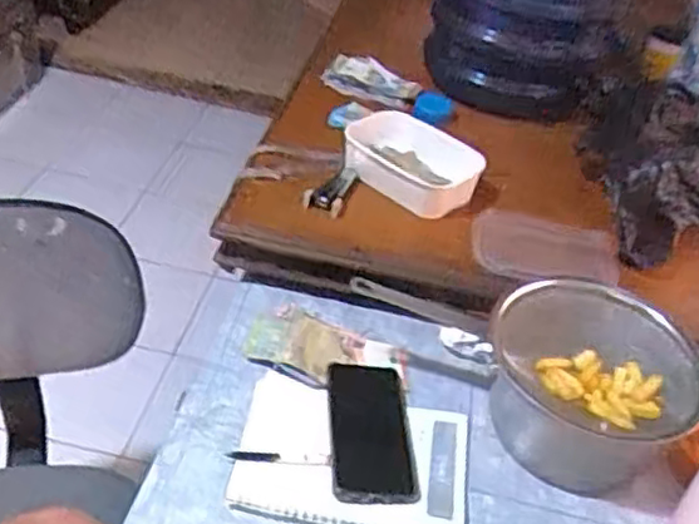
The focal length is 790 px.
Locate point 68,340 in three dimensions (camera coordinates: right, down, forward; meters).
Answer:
(-0.370, 0.103, 1.046)

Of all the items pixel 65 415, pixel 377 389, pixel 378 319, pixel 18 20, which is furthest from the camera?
pixel 18 20

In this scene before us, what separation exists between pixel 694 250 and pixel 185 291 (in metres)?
1.324

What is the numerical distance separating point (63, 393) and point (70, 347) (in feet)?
1.913

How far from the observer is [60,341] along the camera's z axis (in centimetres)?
104.4

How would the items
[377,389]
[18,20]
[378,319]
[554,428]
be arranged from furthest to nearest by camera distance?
[18,20]
[378,319]
[377,389]
[554,428]

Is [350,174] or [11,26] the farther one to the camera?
[11,26]

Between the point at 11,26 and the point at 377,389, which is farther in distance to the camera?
the point at 11,26

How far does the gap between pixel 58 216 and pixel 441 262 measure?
48.1cm

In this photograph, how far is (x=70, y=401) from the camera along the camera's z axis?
5.221 ft

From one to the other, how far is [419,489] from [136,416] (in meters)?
1.082

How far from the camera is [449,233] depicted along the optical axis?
90.1 centimetres

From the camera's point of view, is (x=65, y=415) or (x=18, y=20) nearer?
(x=65, y=415)

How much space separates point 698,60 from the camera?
46.34 inches

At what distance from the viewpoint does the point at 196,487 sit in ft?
2.281

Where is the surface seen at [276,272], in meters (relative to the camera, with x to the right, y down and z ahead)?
(-0.083, 0.012, 0.901)

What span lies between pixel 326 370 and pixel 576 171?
0.432 m

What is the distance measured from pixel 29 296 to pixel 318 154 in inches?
16.29

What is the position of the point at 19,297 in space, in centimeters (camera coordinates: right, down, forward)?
(-42.3, 4.6, 101.9)

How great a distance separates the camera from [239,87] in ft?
8.842

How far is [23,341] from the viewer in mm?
1035

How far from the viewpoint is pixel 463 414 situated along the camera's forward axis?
0.787 meters

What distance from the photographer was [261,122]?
8.058 ft
